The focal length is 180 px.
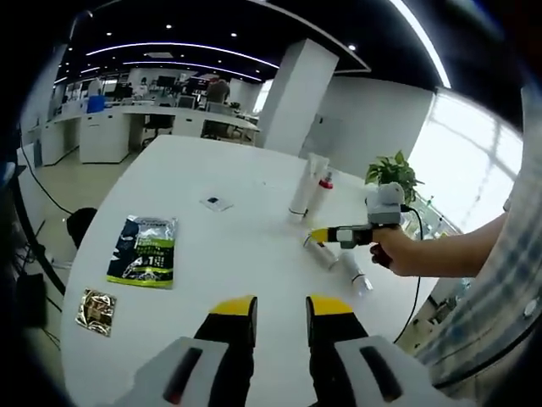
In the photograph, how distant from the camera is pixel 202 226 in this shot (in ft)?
1.12

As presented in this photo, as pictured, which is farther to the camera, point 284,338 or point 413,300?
point 413,300

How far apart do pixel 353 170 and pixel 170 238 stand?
9.897 ft

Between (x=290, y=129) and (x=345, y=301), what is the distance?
2.82 meters

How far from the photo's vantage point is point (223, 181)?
54.4 centimetres

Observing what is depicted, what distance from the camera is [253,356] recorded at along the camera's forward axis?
171 millimetres

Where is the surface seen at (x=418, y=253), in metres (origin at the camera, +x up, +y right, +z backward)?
(-0.063, 0.225, -0.220)

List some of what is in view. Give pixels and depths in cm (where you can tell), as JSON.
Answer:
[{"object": "dark green-and-black packet", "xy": [144, 250], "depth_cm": 22.8}, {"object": "small shiny brown sachet", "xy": [95, 311]}, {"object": "small white bottle", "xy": [323, 253], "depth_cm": 38.1}, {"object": "white tube", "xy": [302, 188], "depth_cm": 42.3}, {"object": "potted plant", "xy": [395, 172], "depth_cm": 89.8}, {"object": "small dark-and-white card", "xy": [217, 203], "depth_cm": 43.0}]

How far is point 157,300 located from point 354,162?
3.14 metres

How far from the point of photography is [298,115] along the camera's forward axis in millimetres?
2541

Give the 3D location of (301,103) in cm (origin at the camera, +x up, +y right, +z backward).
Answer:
(174.5, 34.4, -242.2)

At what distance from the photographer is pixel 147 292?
0.18m

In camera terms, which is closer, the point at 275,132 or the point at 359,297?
the point at 359,297

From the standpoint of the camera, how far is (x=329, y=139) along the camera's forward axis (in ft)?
10.41

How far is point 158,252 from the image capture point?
24.0 cm

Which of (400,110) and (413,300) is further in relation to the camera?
(400,110)

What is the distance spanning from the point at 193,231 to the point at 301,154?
3689 mm

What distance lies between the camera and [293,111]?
8.125 feet
